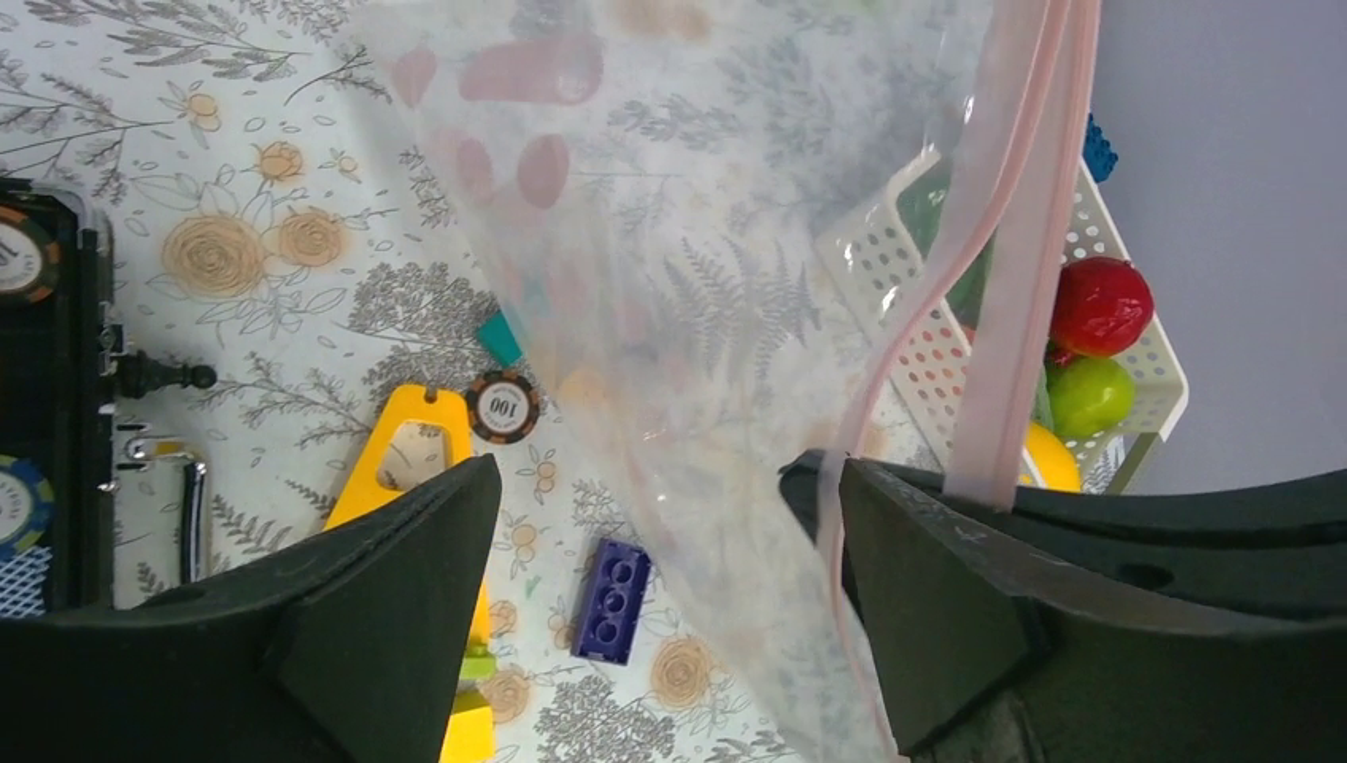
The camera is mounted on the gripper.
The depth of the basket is 441 millimeters.
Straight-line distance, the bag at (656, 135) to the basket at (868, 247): 153 millimeters.
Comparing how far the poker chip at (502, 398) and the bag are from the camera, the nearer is the poker chip.
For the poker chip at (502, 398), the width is 40 millimeters.
